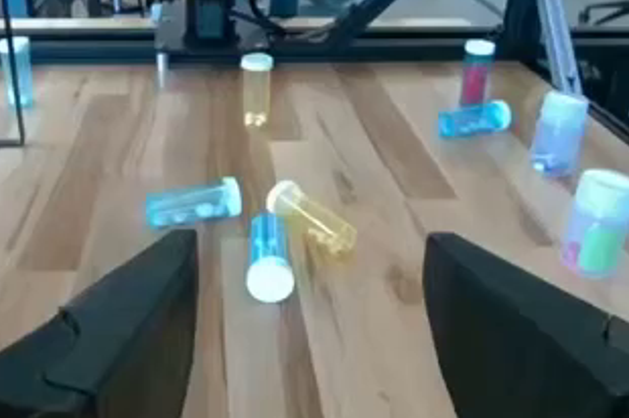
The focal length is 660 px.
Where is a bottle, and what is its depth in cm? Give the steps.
Position in the image: (565, 112)
Opposite edges: (549, 175), (569, 94)
Span in the image = √((569 - 549)² + (175 - 94)²) = 83 px
Physical span ≈ 6.6 cm
Distance = focal length · physical span / span in the image = 660 · 6.6 / 83 = 52.5 cm
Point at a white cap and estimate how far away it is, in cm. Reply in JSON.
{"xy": [605, 191], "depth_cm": 37.9}
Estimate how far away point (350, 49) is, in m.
0.754
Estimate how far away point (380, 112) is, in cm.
62.7
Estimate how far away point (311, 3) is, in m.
0.756
